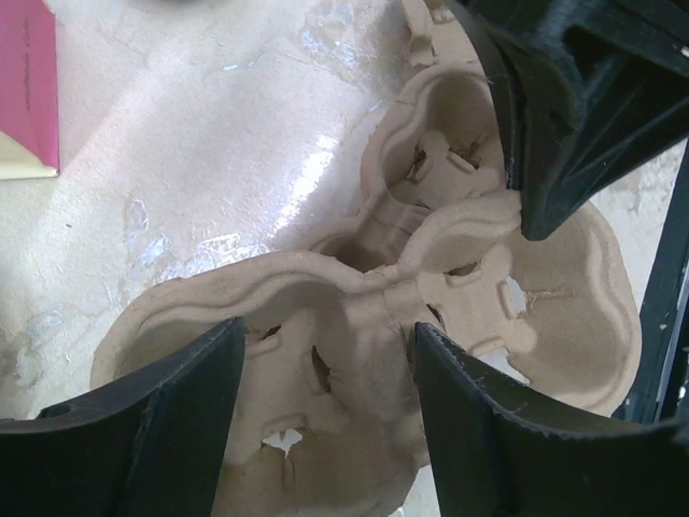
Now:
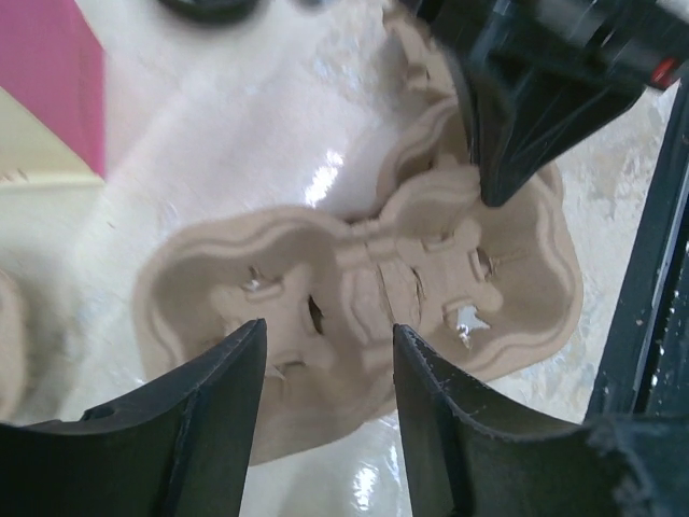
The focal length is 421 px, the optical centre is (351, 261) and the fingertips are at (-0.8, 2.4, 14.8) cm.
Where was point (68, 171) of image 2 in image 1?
[13, 164]
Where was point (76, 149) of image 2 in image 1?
[22, 139]
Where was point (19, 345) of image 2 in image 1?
out of view
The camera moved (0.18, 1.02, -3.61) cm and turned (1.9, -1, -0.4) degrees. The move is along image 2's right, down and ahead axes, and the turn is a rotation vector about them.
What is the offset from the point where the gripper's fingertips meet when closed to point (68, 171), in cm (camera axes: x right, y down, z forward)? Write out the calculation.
Same point in image 1: (13, 164)
Lens distortion: small
With the camera's turn undone = (13, 164) rotated by (-1.9, 1, 0.4) degrees = (28, 178)
Shift in x = 28 - 68 = -40 px
Pixels from centre = 28 - 351 = -323 px
Depth = (focal length * move right - pixels from centre * move ahead) / shift = (421 * 0.18 - (-323) * (-3.61)) / (-40) = (75.78 - 1166.03) / (-40) = -1090.25 / (-40) = 27.3 cm
Right of the camera: about -18.7 cm
Down from the camera: about -5.9 cm
From the fingertips = (right, down, depth) - fingertips = (-18.7, -5.9, 27.3) - (-0.8, 2.4, 14.8) = (-17.9, -8.3, 12.5) cm
Between the fingers? no
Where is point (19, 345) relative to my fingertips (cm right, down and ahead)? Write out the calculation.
Same point in image 1: out of view, so can't triangulate
Depth: about 22.8 cm
Right of the camera: about -18.2 cm
Down from the camera: about 4.6 cm
From the fingertips = (right, down, depth) - fingertips = (-18.2, 4.6, 22.8) - (-0.8, 2.4, 14.8) = (-17.4, 2.2, 8.0) cm
Between the fingers? no
